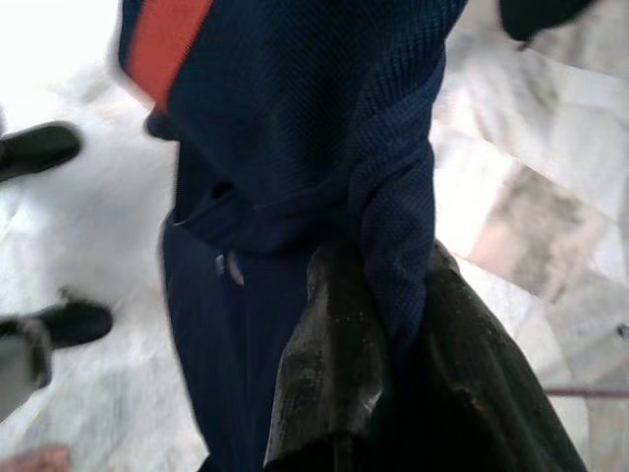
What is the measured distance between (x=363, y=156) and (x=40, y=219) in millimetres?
750

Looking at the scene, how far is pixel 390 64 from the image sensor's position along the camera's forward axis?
6.4cm

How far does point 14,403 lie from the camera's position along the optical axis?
0.34m

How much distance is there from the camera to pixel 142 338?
0.69 m

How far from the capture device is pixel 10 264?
0.64 metres

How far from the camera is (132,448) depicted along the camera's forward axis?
67.4 cm

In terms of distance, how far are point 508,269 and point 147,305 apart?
0.81 meters

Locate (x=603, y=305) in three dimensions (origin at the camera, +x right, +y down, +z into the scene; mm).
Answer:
(770, 192, 1056)

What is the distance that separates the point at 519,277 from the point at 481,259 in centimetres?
12.2

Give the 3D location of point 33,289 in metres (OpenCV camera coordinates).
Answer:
(-0.460, 0.091, 0.642)

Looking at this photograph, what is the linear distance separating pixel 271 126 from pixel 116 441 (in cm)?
76.1

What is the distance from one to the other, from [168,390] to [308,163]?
72.5cm

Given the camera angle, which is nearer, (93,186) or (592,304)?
(93,186)

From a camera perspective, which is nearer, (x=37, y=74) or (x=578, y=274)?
(x=37, y=74)

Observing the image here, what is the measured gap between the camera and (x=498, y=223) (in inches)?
38.17

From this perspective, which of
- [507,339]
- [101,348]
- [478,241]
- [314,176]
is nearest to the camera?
[507,339]

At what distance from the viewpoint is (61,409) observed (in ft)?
2.11

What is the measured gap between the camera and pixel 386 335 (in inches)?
2.42

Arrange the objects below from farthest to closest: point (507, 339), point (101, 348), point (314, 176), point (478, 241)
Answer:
point (478, 241), point (101, 348), point (314, 176), point (507, 339)

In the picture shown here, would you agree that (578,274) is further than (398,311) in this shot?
Yes

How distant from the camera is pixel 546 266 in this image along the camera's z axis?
1005 millimetres

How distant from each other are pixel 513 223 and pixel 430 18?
103.7cm

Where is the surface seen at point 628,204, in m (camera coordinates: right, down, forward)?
(0.893, -0.084, 1.129)
